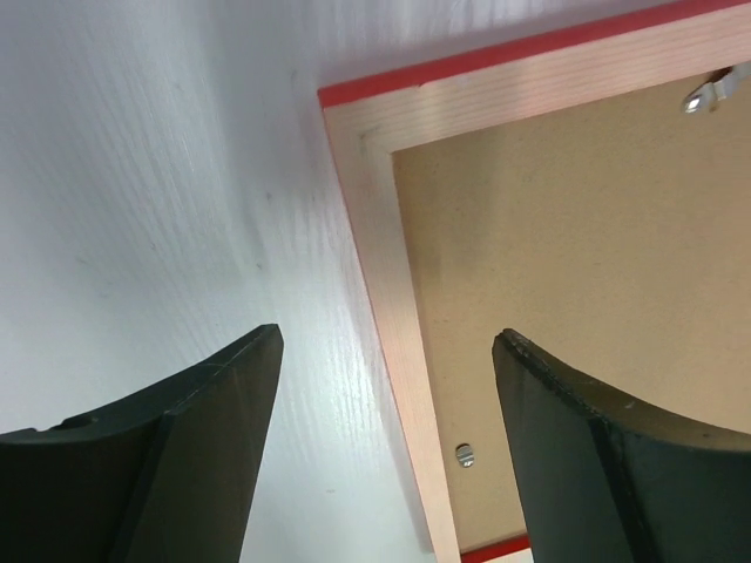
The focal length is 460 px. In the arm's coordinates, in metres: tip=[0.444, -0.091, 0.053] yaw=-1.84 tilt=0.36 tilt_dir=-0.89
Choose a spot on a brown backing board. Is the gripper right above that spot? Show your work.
Brown backing board: pixel (584, 228)
Going straight down, the gripper lands at: (374, 309)
Error right in the picture ~ 0.080 m
Error up in the picture ~ 0.021 m
Picture right, in the arm's axes = (cos(yaw), sin(yaw)) = (cos(-1.84), sin(-1.84)) = (-0.266, -0.964)
Picture up, in the arm's axes = (-sin(yaw), cos(yaw)) = (0.964, -0.266)
Move = error right * picture right + error up * picture up = 0.080 * (-0.266, -0.964) + 0.021 * (0.964, -0.266) = (-0.001, -0.083) m
Target = tip + move = (0.444, -0.091) + (-0.001, -0.083) = (0.443, -0.174) m
Distance to move = sqrt((-0.001)**2 + (-0.083)**2) = 0.083 m
Lined up (within 0.02 m)? 0.083 >= 0.02, so no
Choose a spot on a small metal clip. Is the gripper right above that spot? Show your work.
Small metal clip: pixel (721, 88)
Going straight down, the gripper lands at: (374, 309)
Error right in the picture ~ 0.112 m
Error up in the picture ~ 0.069 m
Picture right, in the arm's axes = (cos(yaw), sin(yaw)) = (cos(-1.84), sin(-1.84)) = (-0.266, -0.964)
Picture up, in the arm's axes = (-sin(yaw), cos(yaw)) = (0.964, -0.266)
Move = error right * picture right + error up * picture up = 0.112 * (-0.266, -0.964) + 0.069 * (0.964, -0.266) = (0.037, -0.126) m
Target = tip + move = (0.444, -0.091) + (0.037, -0.126) = (0.481, -0.217) m
Distance to move = sqrt(0.037**2 + (-0.126)**2) = 0.131 m
Lined up (within 0.02 m)? 0.131 >= 0.02, so no
